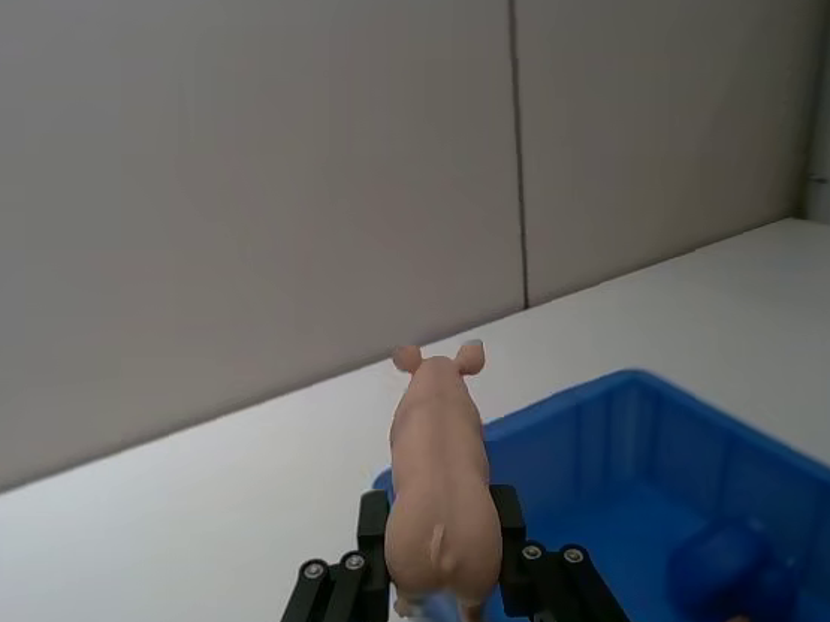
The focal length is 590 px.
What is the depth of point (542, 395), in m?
0.458
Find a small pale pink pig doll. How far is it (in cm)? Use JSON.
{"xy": [443, 531], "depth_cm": 15.1}
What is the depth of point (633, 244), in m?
0.653
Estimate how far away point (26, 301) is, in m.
0.392
